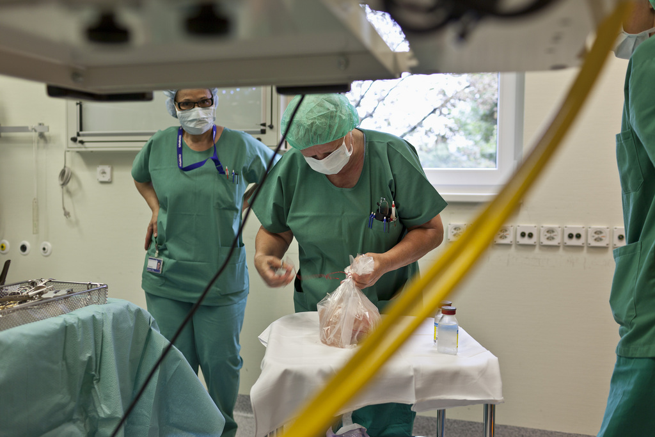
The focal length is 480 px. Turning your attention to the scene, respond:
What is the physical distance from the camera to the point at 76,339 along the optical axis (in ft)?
4.79

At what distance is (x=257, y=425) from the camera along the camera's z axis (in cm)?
123

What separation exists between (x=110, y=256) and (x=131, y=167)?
605mm

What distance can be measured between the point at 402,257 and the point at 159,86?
109 cm

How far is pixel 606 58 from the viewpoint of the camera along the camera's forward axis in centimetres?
41

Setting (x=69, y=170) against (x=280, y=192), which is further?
(x=69, y=170)

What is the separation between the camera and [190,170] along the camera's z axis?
2.35 m

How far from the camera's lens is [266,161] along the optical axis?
2.52m

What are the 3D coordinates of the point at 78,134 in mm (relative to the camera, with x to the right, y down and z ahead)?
(-1570, -530, 3047)

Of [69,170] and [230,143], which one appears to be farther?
[69,170]

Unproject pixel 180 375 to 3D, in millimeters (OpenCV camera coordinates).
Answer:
(-545, 582, 1782)

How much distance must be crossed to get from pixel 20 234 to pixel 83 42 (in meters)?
3.31

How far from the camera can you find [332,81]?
65 centimetres

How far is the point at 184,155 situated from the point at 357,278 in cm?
130

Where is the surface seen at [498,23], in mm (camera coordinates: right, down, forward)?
(175, -199, 492)

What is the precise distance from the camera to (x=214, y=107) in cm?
238

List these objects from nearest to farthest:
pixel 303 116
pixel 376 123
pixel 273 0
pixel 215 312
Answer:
pixel 273 0 → pixel 303 116 → pixel 215 312 → pixel 376 123

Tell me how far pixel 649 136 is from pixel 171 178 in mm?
1958

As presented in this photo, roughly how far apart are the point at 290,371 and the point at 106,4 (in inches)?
38.4

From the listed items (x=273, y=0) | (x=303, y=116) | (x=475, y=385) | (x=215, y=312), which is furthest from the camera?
(x=215, y=312)

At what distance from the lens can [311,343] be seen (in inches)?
55.9

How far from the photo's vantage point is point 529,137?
254 centimetres

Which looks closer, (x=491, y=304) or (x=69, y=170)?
(x=491, y=304)
